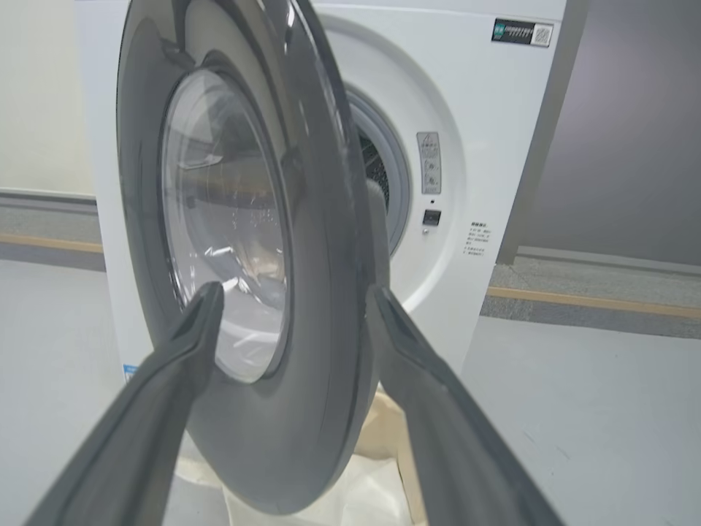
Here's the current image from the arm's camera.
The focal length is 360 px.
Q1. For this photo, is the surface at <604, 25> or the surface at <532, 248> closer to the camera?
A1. surface at <604, 25>

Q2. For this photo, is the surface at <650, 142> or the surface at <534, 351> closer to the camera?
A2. surface at <534, 351>

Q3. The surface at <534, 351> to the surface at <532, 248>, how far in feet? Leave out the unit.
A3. 2.0

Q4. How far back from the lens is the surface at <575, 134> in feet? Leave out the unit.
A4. 4.7

